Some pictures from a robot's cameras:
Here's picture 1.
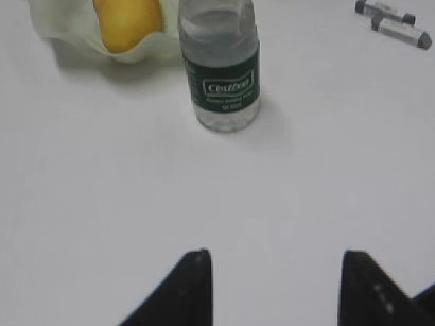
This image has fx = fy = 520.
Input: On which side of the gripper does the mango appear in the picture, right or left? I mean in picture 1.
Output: Left
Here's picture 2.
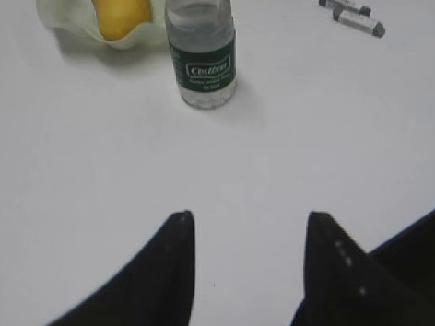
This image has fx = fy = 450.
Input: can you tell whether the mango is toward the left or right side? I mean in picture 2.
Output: Left
